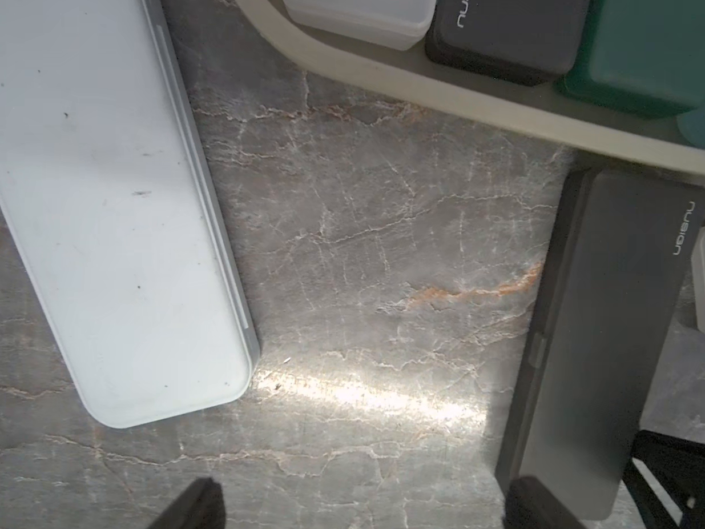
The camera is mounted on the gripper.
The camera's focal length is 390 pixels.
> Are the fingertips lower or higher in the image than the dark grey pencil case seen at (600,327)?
lower
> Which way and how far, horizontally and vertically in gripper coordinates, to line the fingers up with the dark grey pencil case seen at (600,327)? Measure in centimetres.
right by 13.7 centimetres, down by 3.3 centimetres
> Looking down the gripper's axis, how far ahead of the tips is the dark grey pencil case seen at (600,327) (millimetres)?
120 millimetres
